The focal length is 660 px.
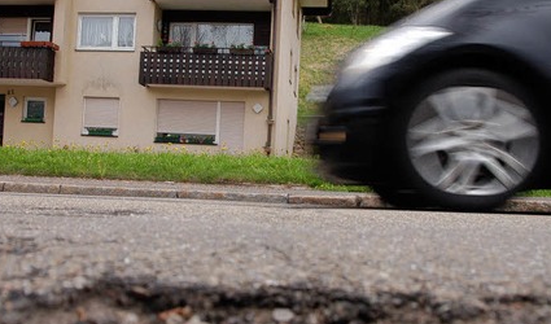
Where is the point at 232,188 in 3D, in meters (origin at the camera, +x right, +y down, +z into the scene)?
(-0.70, 0.44, 10.81)

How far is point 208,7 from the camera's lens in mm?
20905

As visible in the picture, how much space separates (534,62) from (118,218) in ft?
8.79

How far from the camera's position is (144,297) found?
1.55 m

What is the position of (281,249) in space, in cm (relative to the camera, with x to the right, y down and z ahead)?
(2, 28, 215)

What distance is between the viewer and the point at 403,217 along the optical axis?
3854 millimetres

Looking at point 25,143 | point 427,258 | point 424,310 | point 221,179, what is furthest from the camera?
point 25,143

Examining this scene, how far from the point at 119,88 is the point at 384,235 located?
61.5 feet

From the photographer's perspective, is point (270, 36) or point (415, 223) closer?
point (415, 223)

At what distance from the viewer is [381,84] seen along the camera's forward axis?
14.2 feet

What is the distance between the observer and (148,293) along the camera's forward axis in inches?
61.6

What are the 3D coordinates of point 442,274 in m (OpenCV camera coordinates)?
(0.46, 0.31, 1.81)

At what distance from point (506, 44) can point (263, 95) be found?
1638 centimetres

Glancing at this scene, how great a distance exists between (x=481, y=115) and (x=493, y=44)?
456 millimetres

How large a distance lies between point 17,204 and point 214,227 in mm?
2417

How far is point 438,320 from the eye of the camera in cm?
148

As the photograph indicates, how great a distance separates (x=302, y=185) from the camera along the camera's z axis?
11.6m

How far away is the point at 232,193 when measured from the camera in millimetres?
9745

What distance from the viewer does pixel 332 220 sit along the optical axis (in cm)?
341

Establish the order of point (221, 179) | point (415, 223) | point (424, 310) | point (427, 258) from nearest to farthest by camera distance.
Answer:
point (424, 310)
point (427, 258)
point (415, 223)
point (221, 179)

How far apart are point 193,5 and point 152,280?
19998mm

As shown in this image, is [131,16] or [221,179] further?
[131,16]
